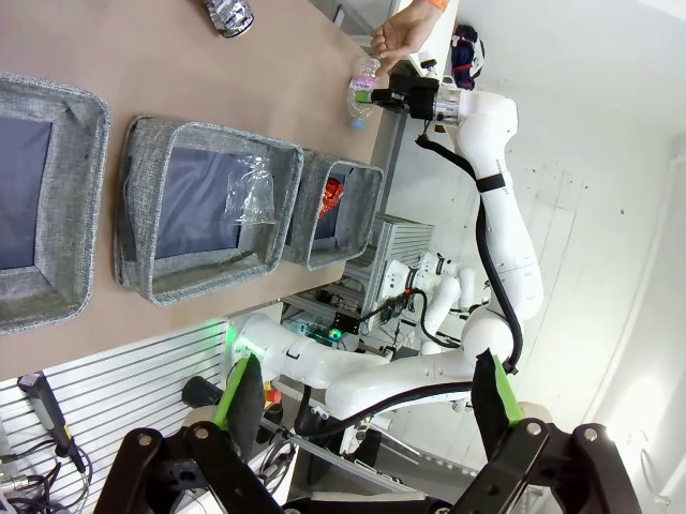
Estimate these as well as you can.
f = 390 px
[request] Compare the depth of the spot at column 540, row 109 and the spot at column 385, row 312. Which is farther? Tell me briefly.
[reply] Probably the spot at column 540, row 109.
[request] What depth would a depth sensor at the camera report for the spot at column 101, row 421? No need to be exact. Tell me briefly.
[reply] It's 2 feet away.
[request] which is deeper the spot at column 628, row 278 or the spot at column 540, row 38
Tell me briefly.
[reply] I'd go with the spot at column 628, row 278.
